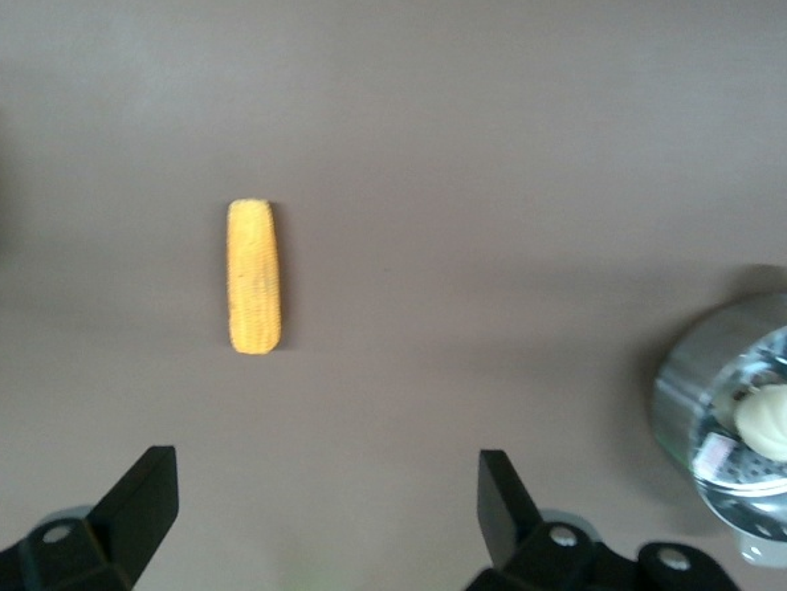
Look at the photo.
Is the target, the corn near (x=252, y=247), left or right of where the fingers are?
left
How far away along the pointing direction is the corn near (x=252, y=247) from the gripper fingertips? Answer in cm. Just the number.
33.5
As the gripper's camera sees it, which way, up or down, to aim at the corn near (x=252, y=247)?
up
